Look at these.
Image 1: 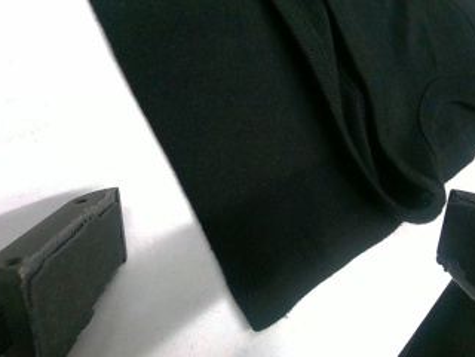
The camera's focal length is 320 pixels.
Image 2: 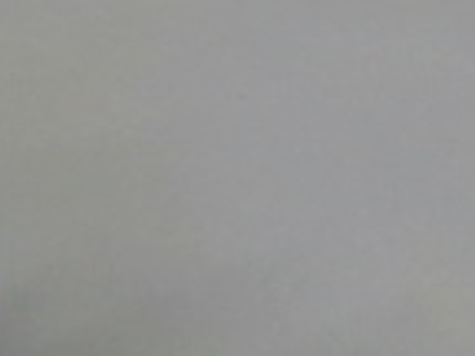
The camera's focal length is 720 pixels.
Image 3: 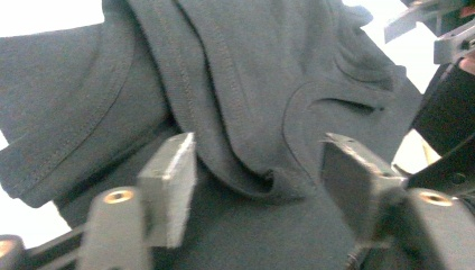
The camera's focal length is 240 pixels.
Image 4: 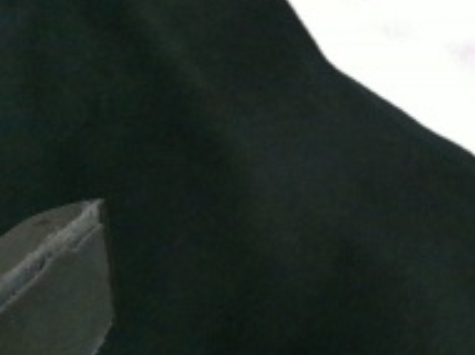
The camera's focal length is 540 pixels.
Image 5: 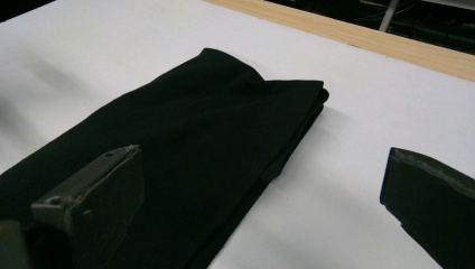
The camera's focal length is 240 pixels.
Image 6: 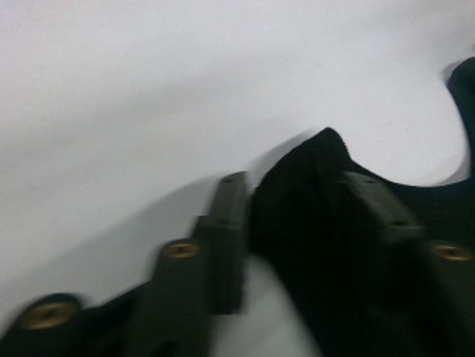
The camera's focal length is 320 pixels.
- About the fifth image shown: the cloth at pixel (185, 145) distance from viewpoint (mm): 229
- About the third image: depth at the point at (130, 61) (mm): 127
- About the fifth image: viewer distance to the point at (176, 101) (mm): 277
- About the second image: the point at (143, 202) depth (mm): 204
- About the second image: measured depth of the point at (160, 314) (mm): 180
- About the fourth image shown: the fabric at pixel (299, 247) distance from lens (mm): 206
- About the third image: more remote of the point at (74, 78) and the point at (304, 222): point at (304, 222)
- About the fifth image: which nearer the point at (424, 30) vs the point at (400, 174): point at (400, 174)
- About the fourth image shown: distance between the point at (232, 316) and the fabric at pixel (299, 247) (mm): 37
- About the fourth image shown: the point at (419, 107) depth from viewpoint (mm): 270
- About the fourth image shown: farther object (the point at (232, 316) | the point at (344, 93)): point at (344, 93)
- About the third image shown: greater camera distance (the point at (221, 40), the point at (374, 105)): point at (374, 105)
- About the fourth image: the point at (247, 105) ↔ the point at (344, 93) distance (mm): 53
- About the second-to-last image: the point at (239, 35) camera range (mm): 370
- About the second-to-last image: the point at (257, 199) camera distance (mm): 209
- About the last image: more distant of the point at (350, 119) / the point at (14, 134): point at (350, 119)
